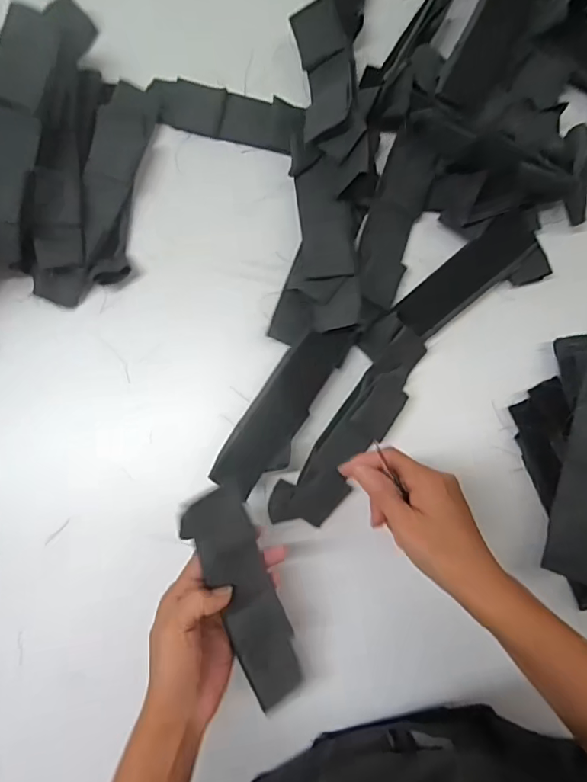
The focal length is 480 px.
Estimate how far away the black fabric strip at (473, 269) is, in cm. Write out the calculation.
Opposite edges: (404, 326), (527, 222)
True size ~ 15.8 cm
Size in the image = sqrt((527 - 404)**2 + (326 - 222)**2) = 161 px
Depth = focal length * true size / size in the image = 480 * 15.8 / 161 = 47.1 cm
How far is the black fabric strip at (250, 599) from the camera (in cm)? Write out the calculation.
Opposite edges: (200, 497), (290, 694)
True size ~ 16.8 cm
Size in the image = sqrt((290 - 200)**2 + (694 - 497)**2) = 217 px
Depth = focal length * true size / size in the image = 480 * 16.8 / 217 = 37.2 cm
